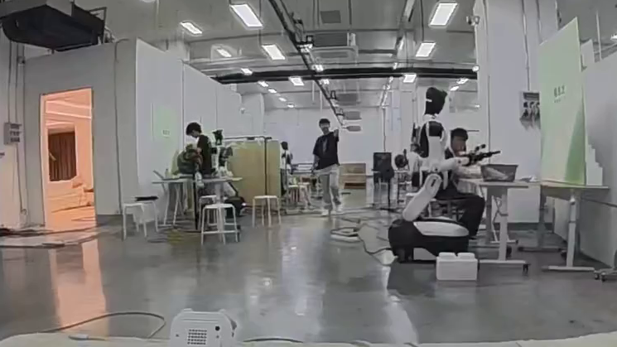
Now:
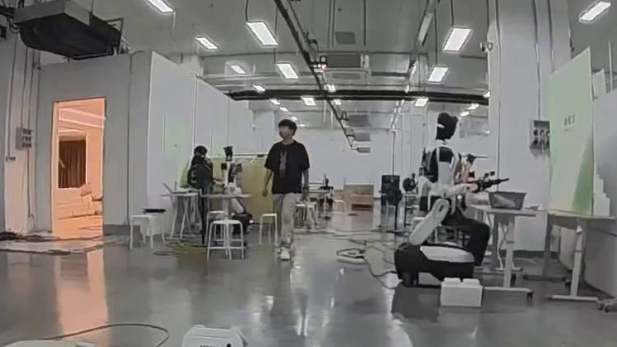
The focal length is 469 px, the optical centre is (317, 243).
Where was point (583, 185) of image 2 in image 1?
[575, 155]
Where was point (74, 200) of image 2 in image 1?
[66, 192]
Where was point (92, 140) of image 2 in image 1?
[81, 131]
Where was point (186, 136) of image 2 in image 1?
[175, 122]
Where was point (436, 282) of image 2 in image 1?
[431, 257]
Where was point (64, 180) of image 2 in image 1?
[55, 173]
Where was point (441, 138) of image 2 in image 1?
[431, 113]
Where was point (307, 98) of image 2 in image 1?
[295, 79]
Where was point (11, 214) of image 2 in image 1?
[3, 210]
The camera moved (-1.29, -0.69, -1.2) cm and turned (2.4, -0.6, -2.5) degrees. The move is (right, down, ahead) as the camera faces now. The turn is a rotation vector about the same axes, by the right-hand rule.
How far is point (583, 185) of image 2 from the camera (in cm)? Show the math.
Same point in image 1: (575, 155)
Lens distortion: too large to triangulate
Estimated depth ~ 345.8 cm
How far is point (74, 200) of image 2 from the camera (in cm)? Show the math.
Same point in image 1: (66, 192)
Lens distortion: too large to triangulate
Estimated depth ~ 673.6 cm
